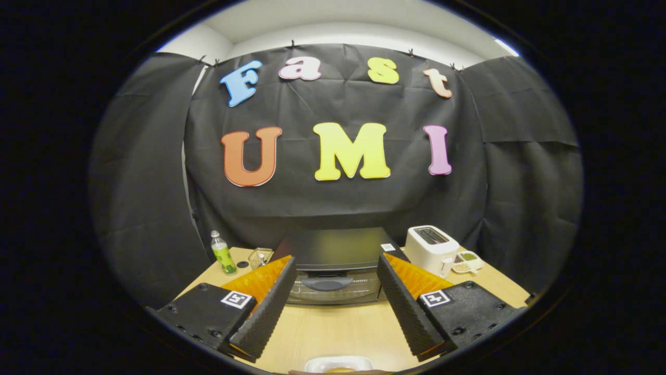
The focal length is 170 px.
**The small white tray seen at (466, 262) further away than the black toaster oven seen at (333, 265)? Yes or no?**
Yes

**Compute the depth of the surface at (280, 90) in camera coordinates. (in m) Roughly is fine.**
~0.69 m

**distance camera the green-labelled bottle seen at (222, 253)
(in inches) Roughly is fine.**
~18 in

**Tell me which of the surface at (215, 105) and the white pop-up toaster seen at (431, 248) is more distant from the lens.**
The surface at (215, 105)

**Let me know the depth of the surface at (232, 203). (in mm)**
~695 mm

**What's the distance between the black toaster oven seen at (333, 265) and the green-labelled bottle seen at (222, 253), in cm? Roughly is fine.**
~40 cm

